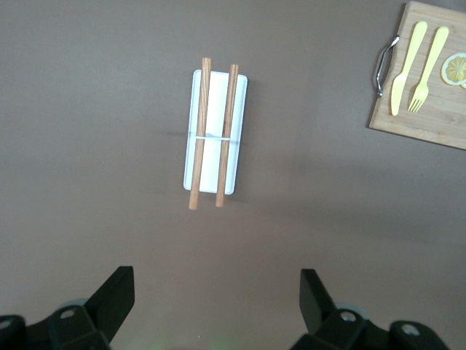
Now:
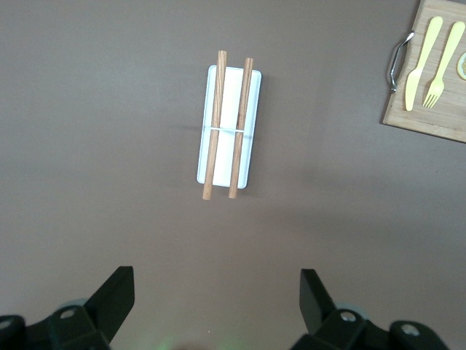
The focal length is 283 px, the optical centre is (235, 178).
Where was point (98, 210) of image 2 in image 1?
[82, 219]
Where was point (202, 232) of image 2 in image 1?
[190, 239]
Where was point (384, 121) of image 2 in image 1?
[371, 125]
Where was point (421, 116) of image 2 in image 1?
[407, 120]
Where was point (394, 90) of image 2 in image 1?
[380, 95]
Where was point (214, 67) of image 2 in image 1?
[199, 72]
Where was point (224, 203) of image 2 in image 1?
[211, 211]
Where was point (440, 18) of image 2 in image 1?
[425, 23]
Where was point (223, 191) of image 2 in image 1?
[211, 197]
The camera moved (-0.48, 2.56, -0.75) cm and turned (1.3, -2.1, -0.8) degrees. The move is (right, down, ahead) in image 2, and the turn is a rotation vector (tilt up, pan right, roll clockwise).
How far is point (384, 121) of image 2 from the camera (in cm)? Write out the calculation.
In image 1: (371, 125)
Lens distortion: small
With the camera's turn undone = (371, 125) rotated by (-1.3, 2.1, 0.8) degrees = (384, 133)
Parallax in y = 133 - 121 = 12 px
Pixels from centre = 133 - 178 = -45 px
Depth = (focal length × move down - pixels from centre × move ahead) / parallax = (283 × 2.56 - (-45) × (-0.75)) / 12 = (724.48 - 33.75) / 12 = 690.73 / 12 = 57.6 cm
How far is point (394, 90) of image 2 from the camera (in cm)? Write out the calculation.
In image 1: (380, 95)
Lens distortion: small
With the camera's turn undone = (380, 95) rotated by (-1.3, 2.1, 0.8) degrees = (393, 102)
Parallax in y = 102 - 90 = 12 px
Pixels from centre = 102 - 178 = -76 px
Depth = (focal length × move down - pixels from centre × move ahead) / parallax = (283 × 2.56 - (-76) × (-0.75)) / 12 = (724.48 - 57) / 12 = 667.48 / 12 = 55.6 cm
